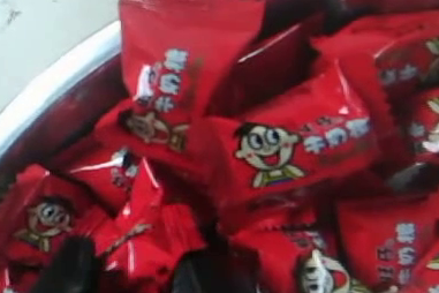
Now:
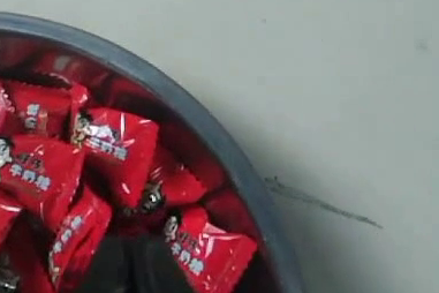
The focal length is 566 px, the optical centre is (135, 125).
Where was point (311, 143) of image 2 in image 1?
out of view
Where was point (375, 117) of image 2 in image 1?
out of view
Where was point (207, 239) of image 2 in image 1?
out of view
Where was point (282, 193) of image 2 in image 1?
out of view
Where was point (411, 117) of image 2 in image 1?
out of view
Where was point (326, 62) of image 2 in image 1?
out of view
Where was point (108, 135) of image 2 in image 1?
out of view
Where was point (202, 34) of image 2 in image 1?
out of view
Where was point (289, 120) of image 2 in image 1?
out of view
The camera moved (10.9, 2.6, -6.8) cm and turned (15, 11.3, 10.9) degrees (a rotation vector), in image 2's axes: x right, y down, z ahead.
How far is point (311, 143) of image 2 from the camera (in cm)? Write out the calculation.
In image 1: out of view, so can't triangulate
Depth ~ 21.2 cm
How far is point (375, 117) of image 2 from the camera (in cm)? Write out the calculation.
In image 1: out of view, so can't triangulate
Depth ~ 21.3 cm
